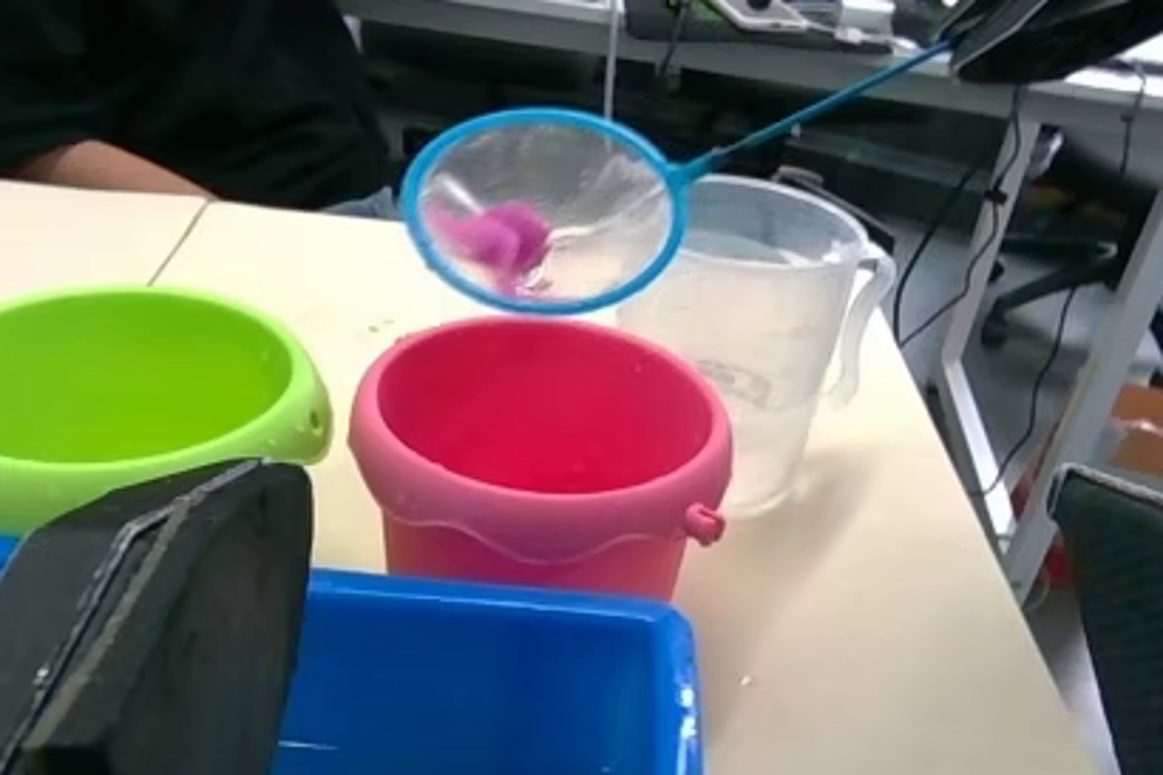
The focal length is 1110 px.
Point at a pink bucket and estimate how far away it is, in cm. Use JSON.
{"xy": [537, 452], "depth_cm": 37.8}
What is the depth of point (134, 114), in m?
1.006
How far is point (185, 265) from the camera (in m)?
0.587
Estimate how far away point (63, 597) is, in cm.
6.6
